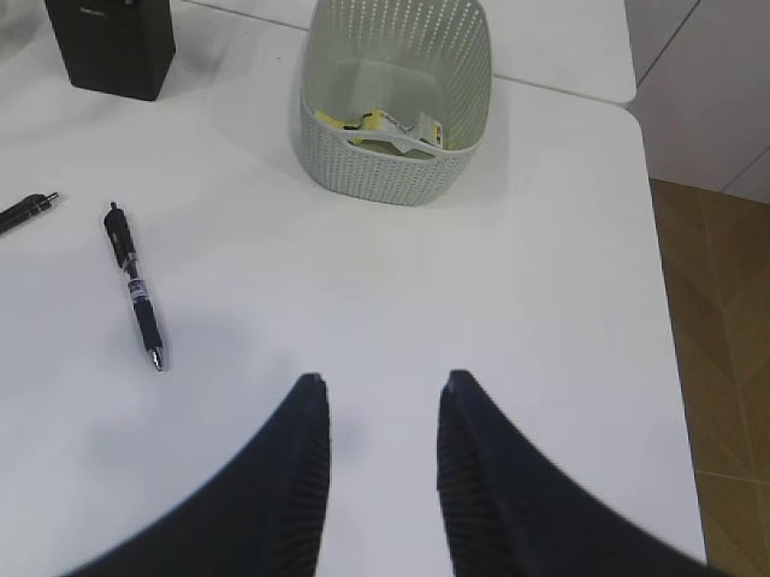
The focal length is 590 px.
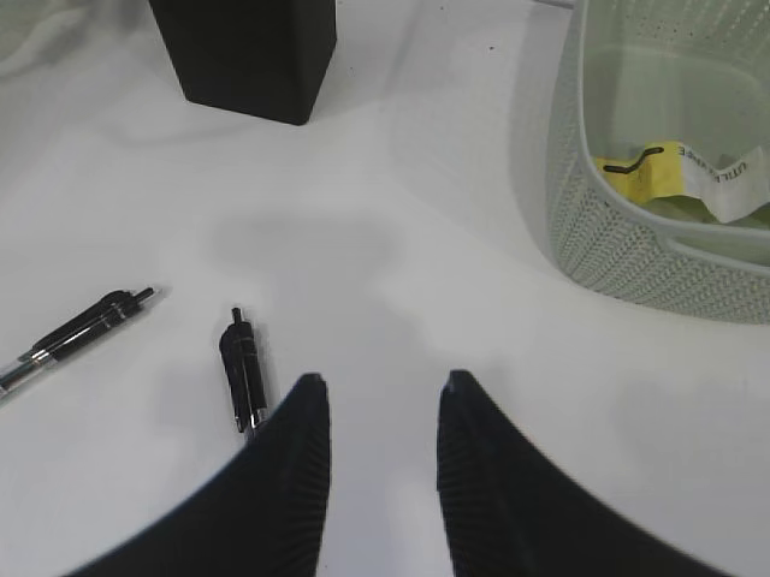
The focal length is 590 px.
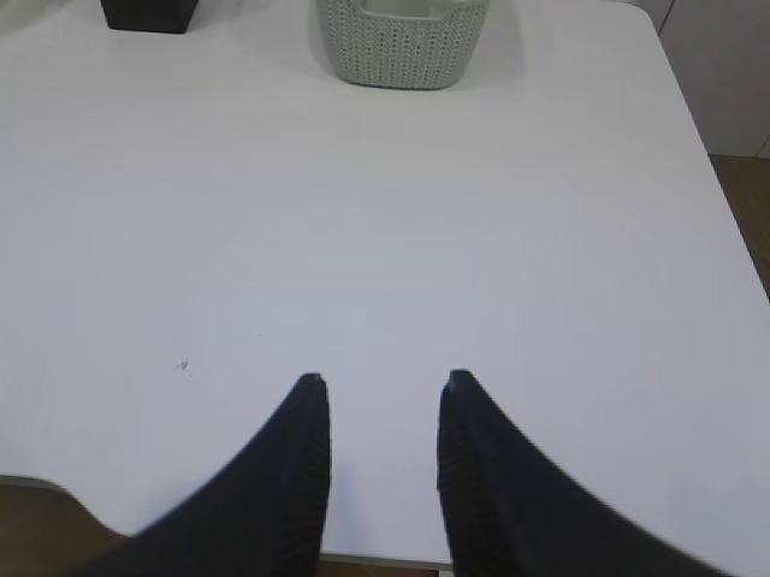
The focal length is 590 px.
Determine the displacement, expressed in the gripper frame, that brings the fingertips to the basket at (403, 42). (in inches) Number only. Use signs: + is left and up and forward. (-1.0, 1.5, 16.6)
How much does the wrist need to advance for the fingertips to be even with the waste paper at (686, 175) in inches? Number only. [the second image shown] 7.3
